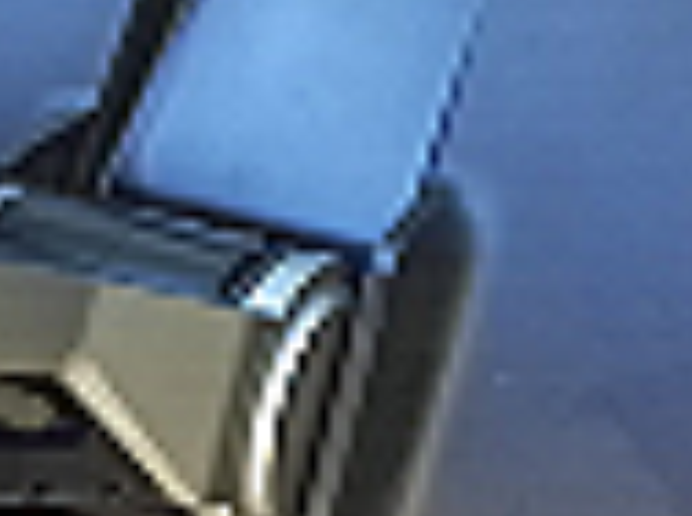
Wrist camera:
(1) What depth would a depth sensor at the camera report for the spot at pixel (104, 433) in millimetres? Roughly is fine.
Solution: Around 316 mm.
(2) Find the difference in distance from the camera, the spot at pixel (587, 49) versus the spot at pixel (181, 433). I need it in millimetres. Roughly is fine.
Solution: Depth difference is 101 mm.
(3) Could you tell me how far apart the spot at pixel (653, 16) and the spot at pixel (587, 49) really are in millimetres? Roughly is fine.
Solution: Close to 32 mm.
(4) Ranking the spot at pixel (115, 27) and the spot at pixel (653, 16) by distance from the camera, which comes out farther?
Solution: The spot at pixel (115, 27) is deeper.
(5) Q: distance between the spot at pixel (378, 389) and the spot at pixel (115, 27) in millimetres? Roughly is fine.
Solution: I get 258 mm.
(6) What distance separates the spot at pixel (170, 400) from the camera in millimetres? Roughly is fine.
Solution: It's 327 mm away.
